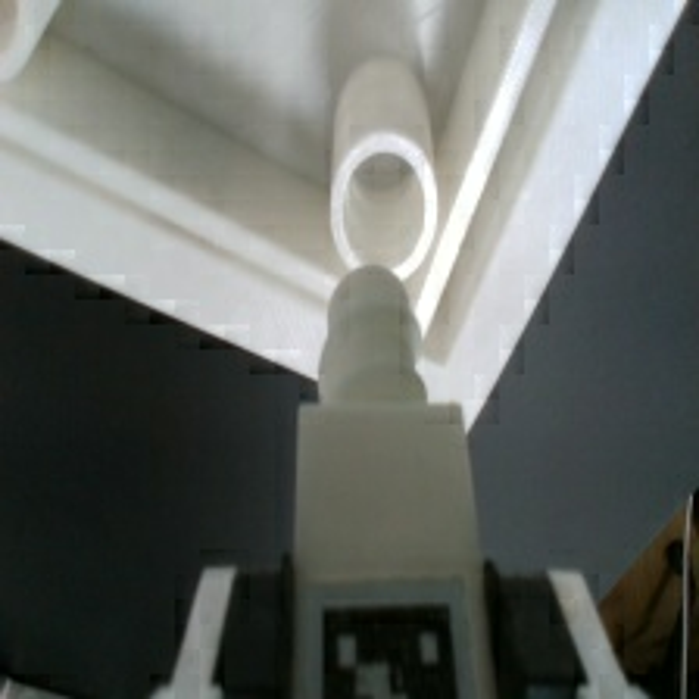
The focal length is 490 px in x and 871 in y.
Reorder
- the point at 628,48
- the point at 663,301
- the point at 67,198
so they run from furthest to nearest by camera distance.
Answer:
the point at 663,301, the point at 67,198, the point at 628,48

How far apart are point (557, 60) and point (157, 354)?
169 millimetres

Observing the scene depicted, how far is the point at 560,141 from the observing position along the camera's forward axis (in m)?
0.139

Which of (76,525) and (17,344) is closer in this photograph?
(17,344)

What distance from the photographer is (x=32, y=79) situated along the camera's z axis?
0.143 metres

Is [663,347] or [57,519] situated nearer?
[663,347]

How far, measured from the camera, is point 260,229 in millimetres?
156

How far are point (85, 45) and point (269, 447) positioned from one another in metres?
0.126

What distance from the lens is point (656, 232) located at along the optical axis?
0.189 metres

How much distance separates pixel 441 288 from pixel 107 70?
0.114 meters

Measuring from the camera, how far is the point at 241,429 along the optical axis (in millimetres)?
236

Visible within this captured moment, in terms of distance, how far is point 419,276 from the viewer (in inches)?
6.52

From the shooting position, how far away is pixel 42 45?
0.150 metres

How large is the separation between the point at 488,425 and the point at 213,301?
13.4cm

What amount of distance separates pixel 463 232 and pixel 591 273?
74mm

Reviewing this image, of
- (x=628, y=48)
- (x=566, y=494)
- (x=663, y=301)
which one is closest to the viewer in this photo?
(x=628, y=48)

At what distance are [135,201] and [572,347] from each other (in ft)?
0.572

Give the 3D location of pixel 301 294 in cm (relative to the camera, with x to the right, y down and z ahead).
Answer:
(-1.8, -0.9, 16.4)

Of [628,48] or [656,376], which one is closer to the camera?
[628,48]

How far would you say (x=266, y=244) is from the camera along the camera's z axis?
0.156 meters

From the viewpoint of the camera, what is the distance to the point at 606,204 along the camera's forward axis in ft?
0.601

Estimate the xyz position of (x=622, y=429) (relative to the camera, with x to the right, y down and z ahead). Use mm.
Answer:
(128, 23, 236)

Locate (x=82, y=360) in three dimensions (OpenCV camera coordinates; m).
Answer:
(-0.119, 0.004, 0.217)
